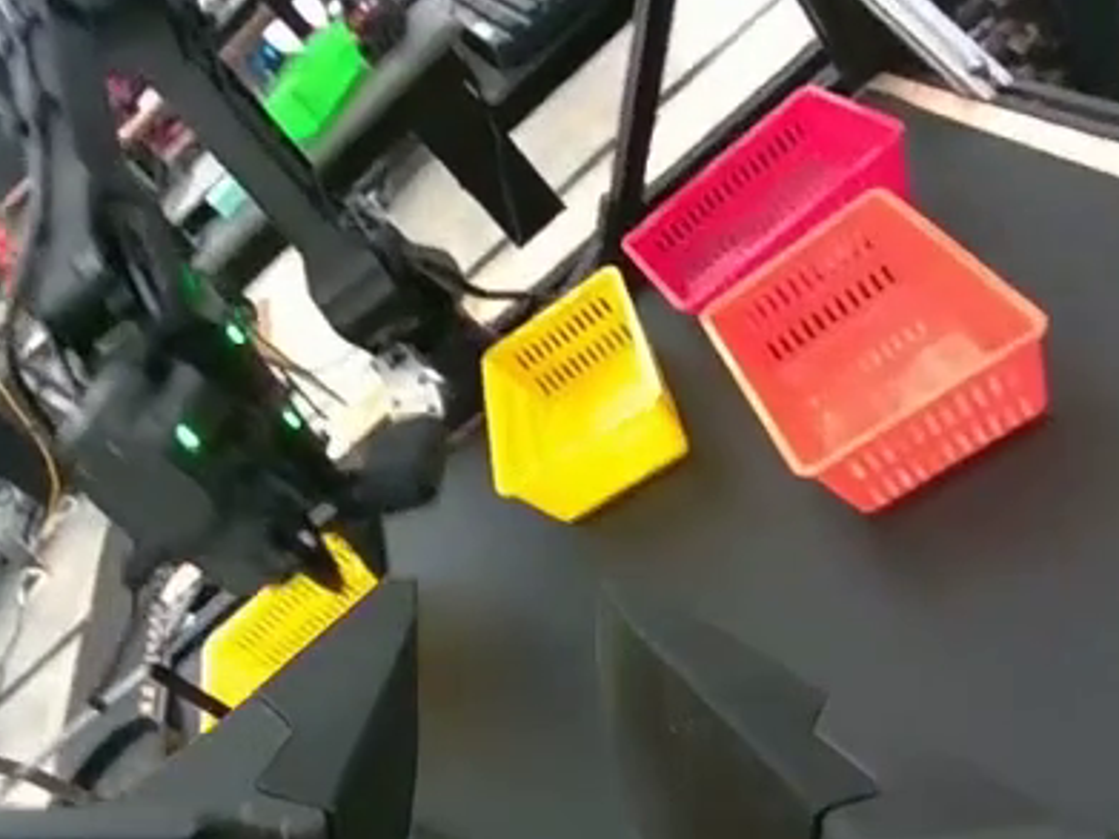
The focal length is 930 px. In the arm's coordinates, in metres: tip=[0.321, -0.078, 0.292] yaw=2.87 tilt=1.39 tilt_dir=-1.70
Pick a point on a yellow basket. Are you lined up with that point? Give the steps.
Yellow basket: at (579, 471)
Going straight down, the gripper lands: below the image
Offset right in the image ≈ -0.083 m
Offset up in the image ≈ 0.369 m
Image right, in the arm's axes = (cos(yaw), sin(yaw)) = (cos(2.87), sin(2.87)) = (-0.963, 0.268)
Image up, in the arm's axes = (-sin(yaw), cos(yaw)) = (-0.268, -0.963)
Move = offset right · image right + offset up · image up = -0.083 · (-0.963, 0.268) + 0.369 · (-0.268, -0.963) = (-0.019, -0.378) m
Target = tip + move = (0.321, -0.078) + (-0.019, -0.378) = (0.302, -0.456) m
Distance to move = √((-0.019)² + (-0.378)²) = 0.378 m
Lined up (within 0.02 m)? 0.378 ≥ 0.02, so no
